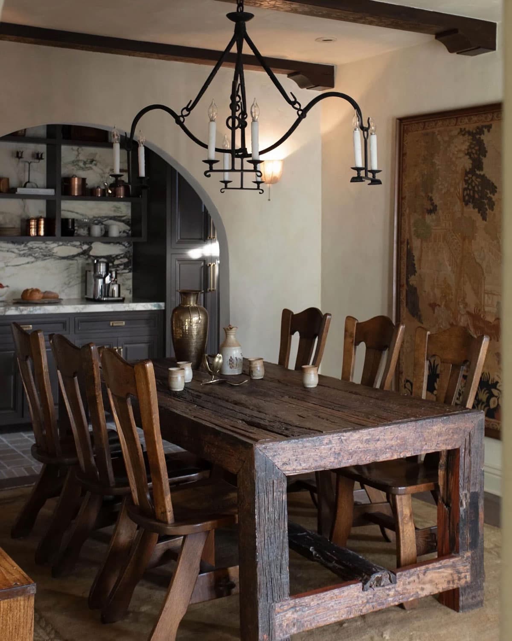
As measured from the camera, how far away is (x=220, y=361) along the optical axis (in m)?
3.72

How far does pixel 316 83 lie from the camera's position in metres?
5.64

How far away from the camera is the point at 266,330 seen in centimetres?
586

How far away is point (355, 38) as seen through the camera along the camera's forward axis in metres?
4.91

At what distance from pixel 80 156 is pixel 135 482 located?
458cm

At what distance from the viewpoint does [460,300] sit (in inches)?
187

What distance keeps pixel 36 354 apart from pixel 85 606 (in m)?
1.10

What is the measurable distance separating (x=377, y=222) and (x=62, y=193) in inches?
111

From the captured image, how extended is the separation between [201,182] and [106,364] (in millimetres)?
3100

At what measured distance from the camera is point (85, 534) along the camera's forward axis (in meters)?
3.23

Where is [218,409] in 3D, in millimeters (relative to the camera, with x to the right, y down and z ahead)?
(-149, 356, 2941)

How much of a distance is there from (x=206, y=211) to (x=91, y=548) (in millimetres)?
3605

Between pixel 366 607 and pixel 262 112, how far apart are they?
4.02 metres

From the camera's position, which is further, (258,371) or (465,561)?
(258,371)

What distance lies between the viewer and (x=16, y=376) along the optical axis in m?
5.73

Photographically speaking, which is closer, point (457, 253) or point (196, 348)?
point (196, 348)

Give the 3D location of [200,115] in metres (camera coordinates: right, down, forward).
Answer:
(-0.41, -1.51, 5.43)

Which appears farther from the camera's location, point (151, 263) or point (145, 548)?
point (151, 263)

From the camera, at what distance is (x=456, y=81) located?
4.69 metres

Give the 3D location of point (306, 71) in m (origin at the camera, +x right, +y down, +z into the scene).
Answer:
(0.38, -1.87, 5.56)

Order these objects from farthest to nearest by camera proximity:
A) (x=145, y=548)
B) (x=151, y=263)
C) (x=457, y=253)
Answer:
(x=151, y=263)
(x=457, y=253)
(x=145, y=548)

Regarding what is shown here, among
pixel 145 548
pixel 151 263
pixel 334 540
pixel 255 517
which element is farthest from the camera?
pixel 151 263

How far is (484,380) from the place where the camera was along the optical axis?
15.0 ft
